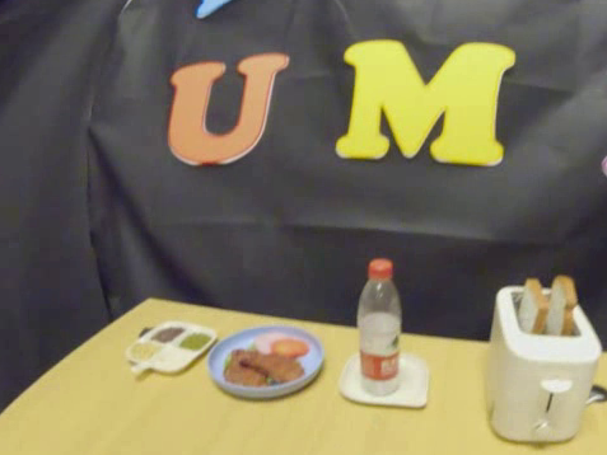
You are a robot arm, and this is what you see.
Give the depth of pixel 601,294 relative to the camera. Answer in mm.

about 684 mm

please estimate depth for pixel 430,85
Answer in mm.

about 778 mm

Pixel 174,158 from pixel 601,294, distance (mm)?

about 1082 mm

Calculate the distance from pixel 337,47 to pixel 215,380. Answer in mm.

about 779 mm

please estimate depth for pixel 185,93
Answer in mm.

about 987 mm

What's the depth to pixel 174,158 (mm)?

about 1013 mm

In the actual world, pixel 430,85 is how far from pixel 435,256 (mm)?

about 415 mm

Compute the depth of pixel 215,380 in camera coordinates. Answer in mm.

about 604 mm

